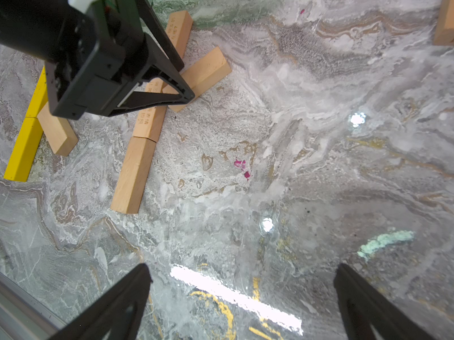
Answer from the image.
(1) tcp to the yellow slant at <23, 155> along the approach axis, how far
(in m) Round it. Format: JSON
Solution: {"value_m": 0.19}
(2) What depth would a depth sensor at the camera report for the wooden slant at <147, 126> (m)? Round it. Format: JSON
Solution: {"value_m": 0.21}
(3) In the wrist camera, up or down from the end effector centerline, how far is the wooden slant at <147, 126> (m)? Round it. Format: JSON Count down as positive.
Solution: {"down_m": -0.03}
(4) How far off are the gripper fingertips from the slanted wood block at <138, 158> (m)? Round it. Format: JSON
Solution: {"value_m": 0.16}
